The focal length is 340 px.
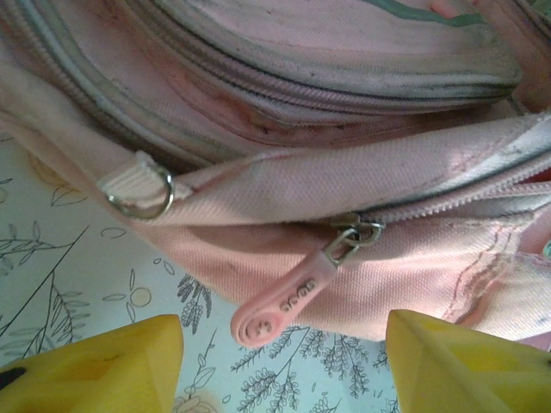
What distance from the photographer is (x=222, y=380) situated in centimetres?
16.5

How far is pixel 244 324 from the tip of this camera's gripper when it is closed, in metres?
0.012

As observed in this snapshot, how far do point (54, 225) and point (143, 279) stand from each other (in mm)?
46

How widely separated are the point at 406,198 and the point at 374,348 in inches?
5.87

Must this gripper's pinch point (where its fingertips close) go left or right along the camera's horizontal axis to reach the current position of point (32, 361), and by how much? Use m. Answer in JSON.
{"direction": "left", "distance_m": 0.052}

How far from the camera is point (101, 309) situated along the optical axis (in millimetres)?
150

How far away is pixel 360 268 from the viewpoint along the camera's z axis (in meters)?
0.113

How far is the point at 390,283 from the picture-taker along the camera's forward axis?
0.381 ft

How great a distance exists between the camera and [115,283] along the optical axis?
0.511 ft

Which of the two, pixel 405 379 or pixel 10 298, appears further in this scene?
pixel 10 298

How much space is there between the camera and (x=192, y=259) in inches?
4.39

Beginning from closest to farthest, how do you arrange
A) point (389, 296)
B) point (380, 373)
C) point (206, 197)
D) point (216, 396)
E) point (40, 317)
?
1. point (206, 197)
2. point (389, 296)
3. point (40, 317)
4. point (216, 396)
5. point (380, 373)

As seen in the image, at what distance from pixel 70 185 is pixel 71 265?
0.038m

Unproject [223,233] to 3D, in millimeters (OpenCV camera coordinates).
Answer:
(-18, 9, 108)

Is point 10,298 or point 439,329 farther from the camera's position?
point 10,298

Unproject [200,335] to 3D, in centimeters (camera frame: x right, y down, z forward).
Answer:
(-3.9, 6.4, 16.7)

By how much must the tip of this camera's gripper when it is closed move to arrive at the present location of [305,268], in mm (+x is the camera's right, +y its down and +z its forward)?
(6, -17, 4)

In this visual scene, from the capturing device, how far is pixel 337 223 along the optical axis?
4.02 inches

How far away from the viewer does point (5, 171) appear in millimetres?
148

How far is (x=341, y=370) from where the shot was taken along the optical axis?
0.198m

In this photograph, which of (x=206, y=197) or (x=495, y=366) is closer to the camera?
(x=495, y=366)

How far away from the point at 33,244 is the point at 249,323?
0.112m

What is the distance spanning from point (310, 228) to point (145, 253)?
0.316 ft

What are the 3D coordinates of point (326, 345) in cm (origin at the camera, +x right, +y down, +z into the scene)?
(2.9, 8.2, 19.8)

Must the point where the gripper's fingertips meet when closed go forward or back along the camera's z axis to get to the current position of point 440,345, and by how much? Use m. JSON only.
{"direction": "back", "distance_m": 0.024}

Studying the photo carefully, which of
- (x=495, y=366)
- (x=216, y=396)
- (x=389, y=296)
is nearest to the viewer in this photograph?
(x=495, y=366)
